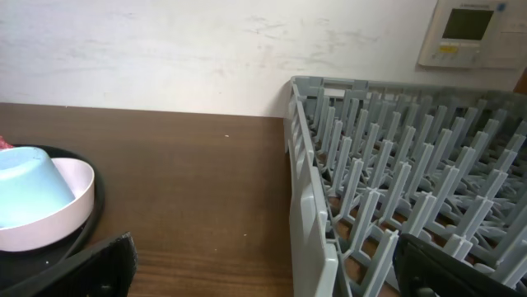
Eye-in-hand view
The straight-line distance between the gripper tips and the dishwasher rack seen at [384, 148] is 0.319 m.
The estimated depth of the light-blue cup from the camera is 0.265 m.
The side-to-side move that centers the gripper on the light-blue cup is 0.226 m to the left.
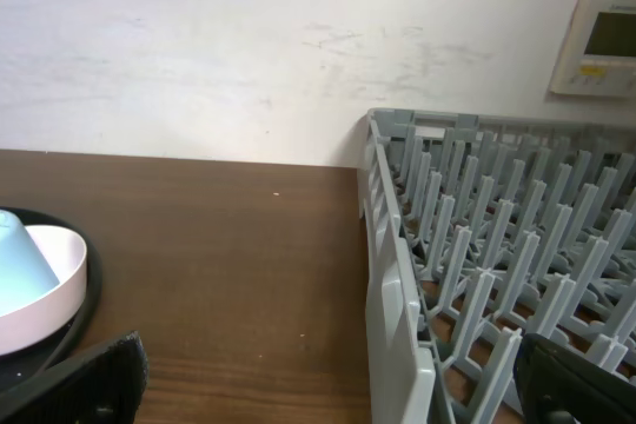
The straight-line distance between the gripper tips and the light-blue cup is 0.282 m.
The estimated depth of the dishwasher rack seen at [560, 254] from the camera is 0.405 m.
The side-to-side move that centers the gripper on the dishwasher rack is 0.249 m to the right.
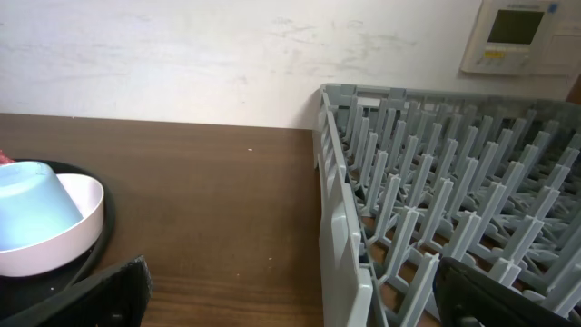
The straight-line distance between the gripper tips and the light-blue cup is 0.282 m.
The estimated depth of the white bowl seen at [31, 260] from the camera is 0.260 m.
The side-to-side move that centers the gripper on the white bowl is 0.229 m to the left.
